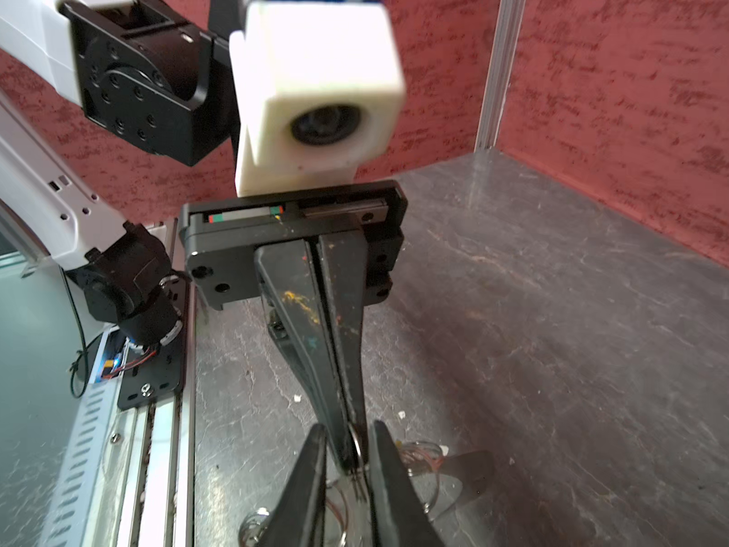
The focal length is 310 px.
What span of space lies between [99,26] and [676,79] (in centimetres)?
67.6

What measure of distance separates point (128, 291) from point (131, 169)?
1.210 feet

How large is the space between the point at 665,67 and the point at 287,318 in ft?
2.145

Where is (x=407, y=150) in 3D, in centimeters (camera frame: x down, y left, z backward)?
(-28.3, -10.1, -75.7)

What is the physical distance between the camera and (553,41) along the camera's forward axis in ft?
1.974

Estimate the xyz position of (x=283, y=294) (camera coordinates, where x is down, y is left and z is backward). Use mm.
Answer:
(7, 31, -115)

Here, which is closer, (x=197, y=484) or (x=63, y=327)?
(x=197, y=484)

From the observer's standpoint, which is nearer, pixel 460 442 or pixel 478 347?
pixel 460 442

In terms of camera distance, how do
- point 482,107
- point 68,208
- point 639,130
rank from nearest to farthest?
point 68,208
point 639,130
point 482,107

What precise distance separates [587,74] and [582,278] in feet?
1.201

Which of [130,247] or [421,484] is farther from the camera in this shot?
[130,247]

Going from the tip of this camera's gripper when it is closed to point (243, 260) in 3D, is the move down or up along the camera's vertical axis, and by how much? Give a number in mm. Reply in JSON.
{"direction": "up", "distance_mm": 53}

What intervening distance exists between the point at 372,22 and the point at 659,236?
2.076ft

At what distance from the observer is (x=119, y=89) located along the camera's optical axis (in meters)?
0.163

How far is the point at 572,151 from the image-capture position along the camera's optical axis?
63.2cm

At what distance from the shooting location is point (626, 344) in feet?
1.236

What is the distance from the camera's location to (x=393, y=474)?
0.240 ft

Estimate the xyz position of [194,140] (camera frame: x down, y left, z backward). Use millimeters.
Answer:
(-73, 100, -171)

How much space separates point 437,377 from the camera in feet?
1.168

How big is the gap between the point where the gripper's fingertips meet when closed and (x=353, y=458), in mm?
15

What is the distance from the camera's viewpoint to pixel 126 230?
32.1 cm

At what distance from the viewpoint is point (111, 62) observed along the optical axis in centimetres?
15.9

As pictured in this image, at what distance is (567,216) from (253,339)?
0.551 meters

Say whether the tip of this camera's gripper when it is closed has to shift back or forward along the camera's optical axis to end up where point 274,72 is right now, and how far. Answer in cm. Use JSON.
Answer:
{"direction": "back", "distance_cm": 3.4}

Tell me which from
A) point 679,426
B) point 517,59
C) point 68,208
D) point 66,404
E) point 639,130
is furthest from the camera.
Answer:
point 517,59

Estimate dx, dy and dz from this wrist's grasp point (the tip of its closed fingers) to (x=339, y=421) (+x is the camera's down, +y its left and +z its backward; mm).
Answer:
(0, 1, -12)

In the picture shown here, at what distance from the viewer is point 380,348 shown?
0.385 meters
